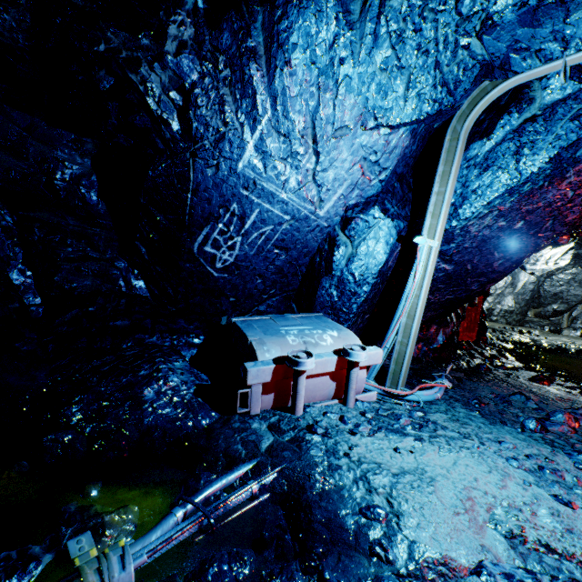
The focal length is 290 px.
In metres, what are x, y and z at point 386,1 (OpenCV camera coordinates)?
(0.82, -2.48, 2.49)

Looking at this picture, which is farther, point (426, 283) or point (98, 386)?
point (426, 283)

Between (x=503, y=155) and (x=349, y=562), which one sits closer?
(x=349, y=562)

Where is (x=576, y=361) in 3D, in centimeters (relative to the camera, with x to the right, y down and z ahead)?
(898, 221, 913)

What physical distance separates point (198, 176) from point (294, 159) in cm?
107

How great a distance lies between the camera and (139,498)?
1.81m

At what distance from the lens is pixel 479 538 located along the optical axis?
1736 millimetres

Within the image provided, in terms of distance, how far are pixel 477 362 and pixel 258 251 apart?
5.46 m

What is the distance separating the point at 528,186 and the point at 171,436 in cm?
440

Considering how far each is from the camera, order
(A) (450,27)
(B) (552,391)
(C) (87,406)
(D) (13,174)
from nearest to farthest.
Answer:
(C) (87,406) < (A) (450,27) < (D) (13,174) < (B) (552,391)

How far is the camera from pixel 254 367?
268cm

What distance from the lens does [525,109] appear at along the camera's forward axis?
3027 millimetres

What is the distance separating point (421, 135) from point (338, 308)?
2.43 m

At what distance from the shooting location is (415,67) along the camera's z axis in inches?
113

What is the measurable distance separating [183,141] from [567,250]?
1449 cm

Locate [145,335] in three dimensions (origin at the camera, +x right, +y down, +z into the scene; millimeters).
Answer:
(-1724, 524, 3459)

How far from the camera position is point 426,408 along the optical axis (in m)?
3.39

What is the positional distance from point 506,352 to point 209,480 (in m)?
8.62

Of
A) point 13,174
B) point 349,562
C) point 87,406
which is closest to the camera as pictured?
point 349,562

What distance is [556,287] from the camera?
583 inches

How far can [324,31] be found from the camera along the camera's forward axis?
102 inches

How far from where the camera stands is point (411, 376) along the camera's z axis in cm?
461

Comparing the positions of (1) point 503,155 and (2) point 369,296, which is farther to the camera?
(2) point 369,296
